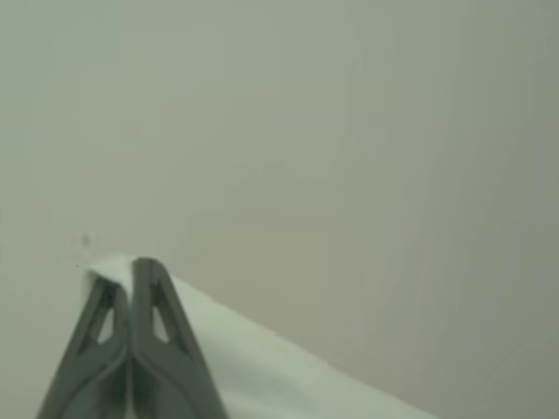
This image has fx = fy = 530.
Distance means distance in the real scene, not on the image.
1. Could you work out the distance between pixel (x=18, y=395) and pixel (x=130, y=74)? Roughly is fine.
Looks like 266mm.
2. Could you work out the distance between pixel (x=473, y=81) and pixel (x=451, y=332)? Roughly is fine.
Looks like 237mm.
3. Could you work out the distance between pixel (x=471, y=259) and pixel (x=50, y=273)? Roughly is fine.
Looks like 400mm.
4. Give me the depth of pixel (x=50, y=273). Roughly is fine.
It's roughly 373mm from the lens.
